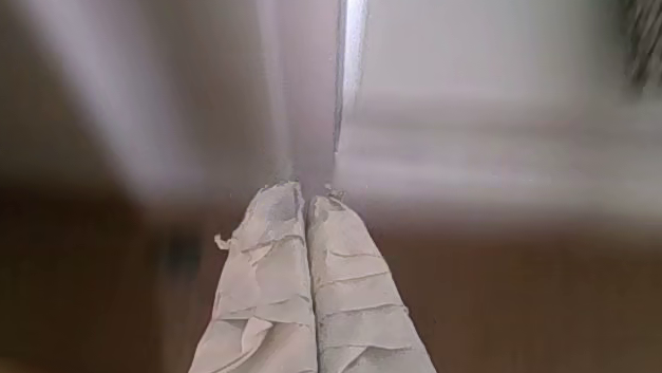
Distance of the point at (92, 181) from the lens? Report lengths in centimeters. 69.4 centimeters
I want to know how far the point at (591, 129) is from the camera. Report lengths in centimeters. 76.0 centimeters
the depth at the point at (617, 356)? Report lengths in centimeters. 72.1 centimeters
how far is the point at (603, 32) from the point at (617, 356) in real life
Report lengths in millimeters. 342 millimeters
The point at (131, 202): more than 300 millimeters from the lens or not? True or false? true
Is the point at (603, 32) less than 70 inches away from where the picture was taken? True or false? true
